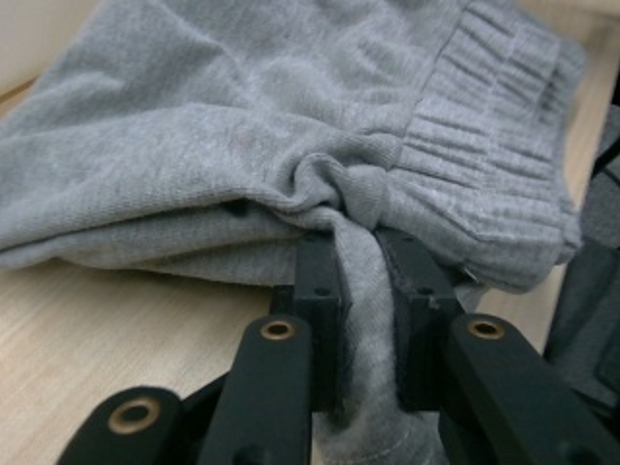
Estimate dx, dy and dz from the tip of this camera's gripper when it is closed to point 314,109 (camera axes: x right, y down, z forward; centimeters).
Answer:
(-1.1, -5.1, 3.5)

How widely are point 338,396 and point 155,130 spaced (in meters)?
0.093

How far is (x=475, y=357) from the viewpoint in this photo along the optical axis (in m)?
0.062

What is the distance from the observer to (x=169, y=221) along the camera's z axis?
0.102 meters

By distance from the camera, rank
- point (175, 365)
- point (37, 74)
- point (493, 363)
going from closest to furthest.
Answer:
1. point (493, 363)
2. point (175, 365)
3. point (37, 74)

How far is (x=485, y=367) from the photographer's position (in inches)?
2.37

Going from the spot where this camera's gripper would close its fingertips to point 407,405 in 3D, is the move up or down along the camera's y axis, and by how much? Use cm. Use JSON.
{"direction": "down", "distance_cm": 2.6}

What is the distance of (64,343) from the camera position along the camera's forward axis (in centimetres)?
12.6

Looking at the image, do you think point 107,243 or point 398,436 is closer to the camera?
point 398,436

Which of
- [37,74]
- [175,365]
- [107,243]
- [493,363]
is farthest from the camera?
[37,74]

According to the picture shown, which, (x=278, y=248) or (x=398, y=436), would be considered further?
(x=278, y=248)

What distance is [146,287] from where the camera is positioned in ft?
0.454

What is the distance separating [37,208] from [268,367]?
8.4 centimetres

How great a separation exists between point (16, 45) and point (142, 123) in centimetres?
9.1

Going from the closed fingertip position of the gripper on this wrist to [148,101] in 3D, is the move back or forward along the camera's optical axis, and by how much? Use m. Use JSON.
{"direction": "forward", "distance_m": 0.049}

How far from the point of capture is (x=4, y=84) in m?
0.183

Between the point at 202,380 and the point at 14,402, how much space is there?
5.0cm

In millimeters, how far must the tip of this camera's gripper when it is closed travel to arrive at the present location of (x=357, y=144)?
32

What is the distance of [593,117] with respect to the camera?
21.8cm

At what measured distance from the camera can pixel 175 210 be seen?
4.10 inches

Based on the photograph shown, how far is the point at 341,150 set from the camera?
11.4cm

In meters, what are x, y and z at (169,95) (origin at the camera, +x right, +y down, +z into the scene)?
(-0.055, -0.053, 0.165)

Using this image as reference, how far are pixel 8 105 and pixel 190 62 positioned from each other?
0.283 ft

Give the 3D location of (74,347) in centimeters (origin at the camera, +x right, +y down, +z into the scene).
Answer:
(-6.9, 3.4, 12.5)

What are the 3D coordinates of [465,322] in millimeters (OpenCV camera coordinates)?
(27, 15, 71)

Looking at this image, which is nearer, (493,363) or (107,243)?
(493,363)
